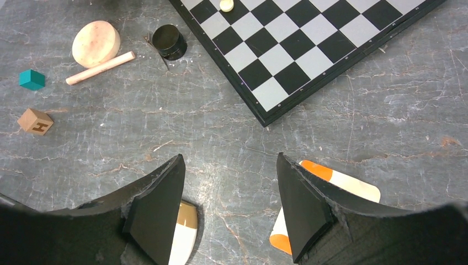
[request] What's the horizontal offset of the wooden cube at [35, 121] from the tool tip in this view? [cm]
[reply] 31.8 centimetres to the left
[request] How far in front of the tool tip does the wooden cube at [35, 121] sit along the gripper's axis, ignoring sideways offset? [cm]
[reply] 17.4 centimetres
